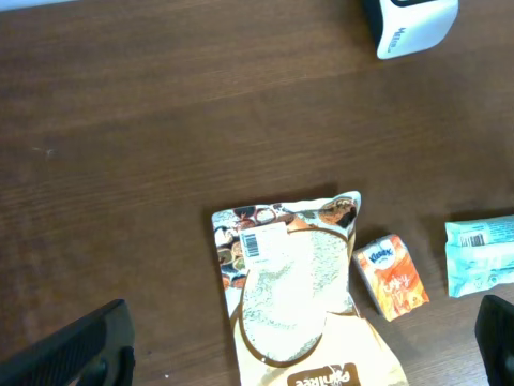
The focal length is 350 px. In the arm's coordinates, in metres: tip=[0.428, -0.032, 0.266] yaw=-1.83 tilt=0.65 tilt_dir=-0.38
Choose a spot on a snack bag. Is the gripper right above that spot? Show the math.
Snack bag: at (383, 261)
Where the gripper would land: (281, 276)
Error right in the image: about 0.102 m
Error up in the image: about 0.017 m
Image right, in the arm's axes = (cos(yaw), sin(yaw)) = (cos(-1.83), sin(-1.83)) = (-0.256, -0.967)
Image up, in the arm's axes = (-sin(yaw), cos(yaw)) = (0.967, -0.256)
Move = error right * image right + error up * image up = 0.102 * (-0.256, -0.967) + 0.017 * (0.967, -0.256) = (-0.010, -0.103) m
Goal = tip + move = (0.428, -0.032) + (-0.010, -0.103) = (0.418, -0.135) m
Length of the move = sqrt((-0.010)^2 + (-0.103)^2) = 0.103 m
Lined up (within 0.02 m)? 0.103 >= 0.02, so no
